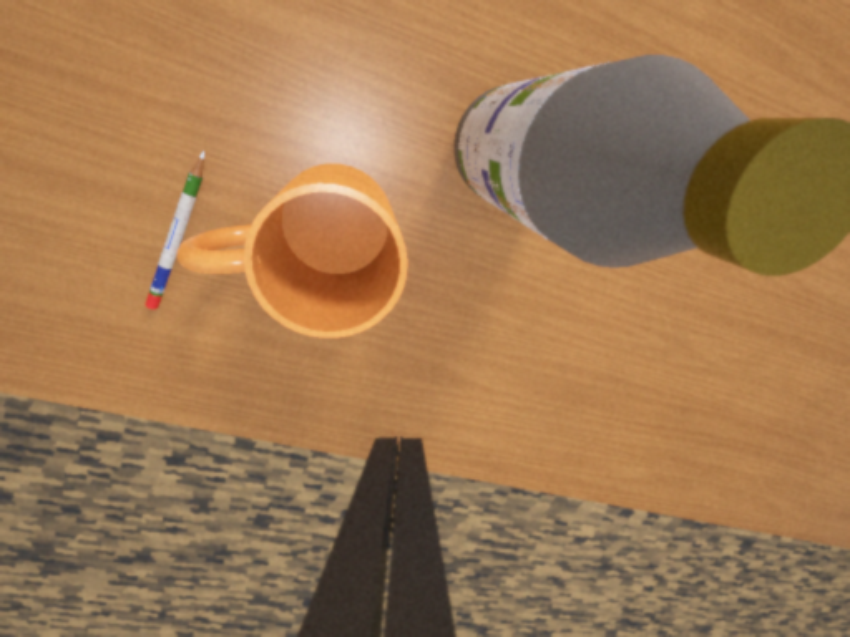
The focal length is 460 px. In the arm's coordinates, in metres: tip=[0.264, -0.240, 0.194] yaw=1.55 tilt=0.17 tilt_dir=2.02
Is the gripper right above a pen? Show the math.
Pen: pixel (176, 234)
Spot straight below the gripper: (379, 289)
Error right in the picture ≈ -0.108 m
Error up in the picture ≈ 0.040 m
Picture right, in the arm's axes = (cos(yaw), sin(yaw)) = (cos(1.55), sin(1.55)) = (0.021, 1.000)
Picture up, in the arm's axes = (-sin(yaw), cos(yaw)) = (-1.000, 0.021)
Move = error right · picture right + error up · picture up = -0.108 · (0.021, 1.000) + 0.040 · (-1.000, 0.021) = (-0.042, -0.107) m
Goal = tip + move = (0.264, -0.240) + (-0.042, -0.107) = (0.222, -0.347) m
Length of the move = √((-0.042)² + (-0.107)²) = 0.115 m
Lined up (within 0.02 m)? 0.115 ≥ 0.02, so no
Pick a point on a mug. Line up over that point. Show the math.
Mug: pixel (314, 252)
Spot straight below the gripper: (379, 289)
Error right in the picture ≈ -0.037 m
Error up in the picture ≈ 0.025 m
Picture right, in the arm's axes = (cos(yaw), sin(yaw)) = (cos(1.55), sin(1.55)) = (0.021, 1.000)
Picture up, in the arm's axes = (-sin(yaw), cos(yaw)) = (-1.000, 0.021)
Move = error right · picture right + error up · picture up = -0.037 · (0.021, 1.000) + 0.025 · (-1.000, 0.021) = (-0.026, -0.036) m
Goal = tip + move = (0.264, -0.240) + (-0.026, -0.036) = (0.238, -0.276) m
Length of the move = √((-0.026)² + (-0.036)²) = 0.044 m
Lined up before moving (within 0.02 m)? 0.044 ≥ 0.02, so no
